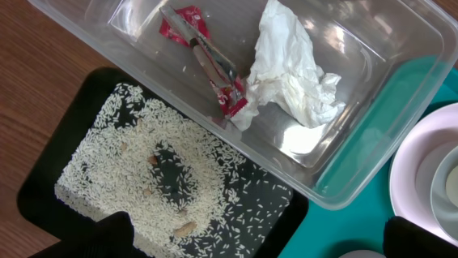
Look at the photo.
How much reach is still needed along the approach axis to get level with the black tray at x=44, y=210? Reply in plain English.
The along-axis distance from the fingertips to the black tray at x=44, y=210 works out to 168 millimetres.
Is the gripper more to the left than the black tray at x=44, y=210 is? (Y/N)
N.
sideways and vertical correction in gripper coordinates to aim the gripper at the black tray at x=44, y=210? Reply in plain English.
To line the gripper up with the black tray at x=44, y=210 in its own frame, it should move 259 millimetres to the left and 148 millimetres down.
